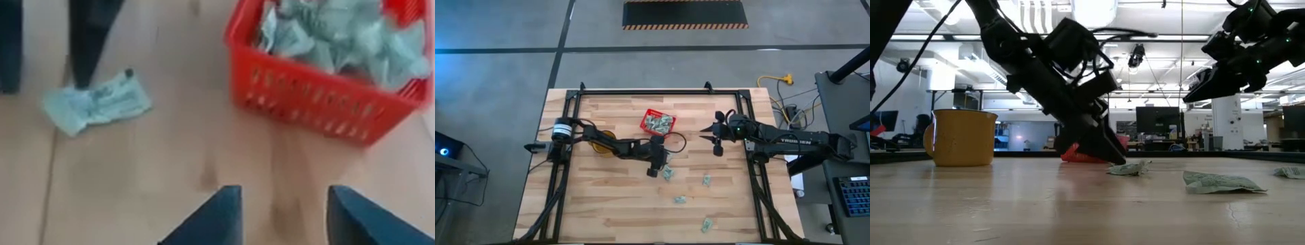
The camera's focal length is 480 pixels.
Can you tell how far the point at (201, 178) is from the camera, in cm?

25.9 cm.

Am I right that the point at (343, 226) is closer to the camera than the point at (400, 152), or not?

Yes.

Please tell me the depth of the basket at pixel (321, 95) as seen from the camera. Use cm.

25.6 cm.

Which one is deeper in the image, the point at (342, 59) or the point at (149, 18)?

The point at (149, 18).

